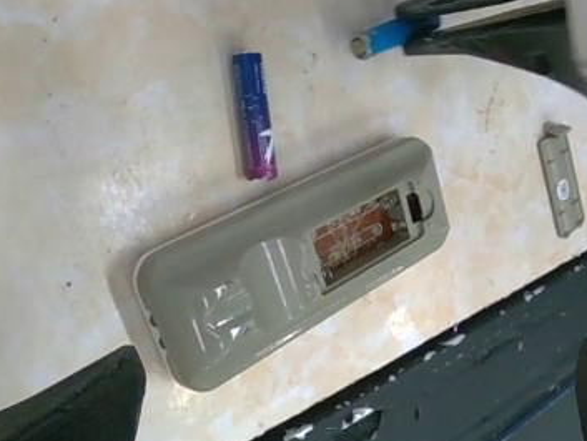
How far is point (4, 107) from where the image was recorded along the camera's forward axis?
0.212 metres

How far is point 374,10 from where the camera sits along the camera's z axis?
0.292 metres

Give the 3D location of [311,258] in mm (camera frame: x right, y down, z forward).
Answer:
(7, 14, 251)

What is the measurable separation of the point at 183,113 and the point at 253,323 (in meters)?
0.073

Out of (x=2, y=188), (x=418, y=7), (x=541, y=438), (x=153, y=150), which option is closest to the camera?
(x=2, y=188)

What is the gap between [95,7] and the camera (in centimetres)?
22.6

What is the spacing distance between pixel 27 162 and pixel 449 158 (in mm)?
182

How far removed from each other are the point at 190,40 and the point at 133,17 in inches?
0.78

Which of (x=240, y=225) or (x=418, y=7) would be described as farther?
(x=418, y=7)

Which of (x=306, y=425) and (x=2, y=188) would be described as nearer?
(x=2, y=188)

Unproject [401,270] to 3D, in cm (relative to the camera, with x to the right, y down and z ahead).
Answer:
(4.4, 2.0, 28.5)

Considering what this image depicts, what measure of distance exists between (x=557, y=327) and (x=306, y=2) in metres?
0.221

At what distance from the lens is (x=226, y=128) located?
0.254m

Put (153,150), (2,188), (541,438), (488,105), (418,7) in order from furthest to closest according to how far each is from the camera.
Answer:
(541,438)
(488,105)
(418,7)
(153,150)
(2,188)

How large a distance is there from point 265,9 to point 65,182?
94 mm

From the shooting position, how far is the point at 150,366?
9.46 inches

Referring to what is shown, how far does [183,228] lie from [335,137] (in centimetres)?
7.3

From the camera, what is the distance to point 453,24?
264mm

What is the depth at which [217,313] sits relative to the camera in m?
0.230

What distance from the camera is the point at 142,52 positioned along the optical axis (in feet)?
0.772

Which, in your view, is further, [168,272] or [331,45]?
[331,45]

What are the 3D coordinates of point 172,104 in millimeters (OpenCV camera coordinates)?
(-39, -38, 242)

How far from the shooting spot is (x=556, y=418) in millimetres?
370
